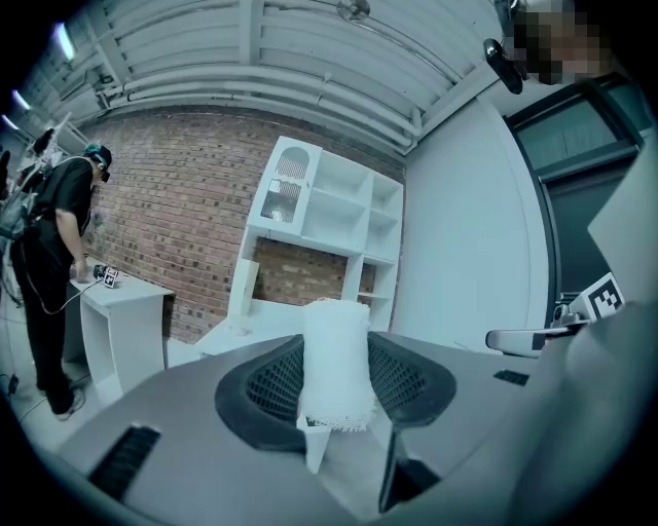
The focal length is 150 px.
What's the additional depth of the point at 384,262 compared with the roll at 336,353? 37.2 inches.
What's the additional depth of the point at 425,226 compared with the point at 198,187? 13.6 inches.
Tell me how far into the scene the point at 424,316 sits, measured from the camera. 42.9 inches.
Say the depth of the point at 344,368. 3.7 inches.
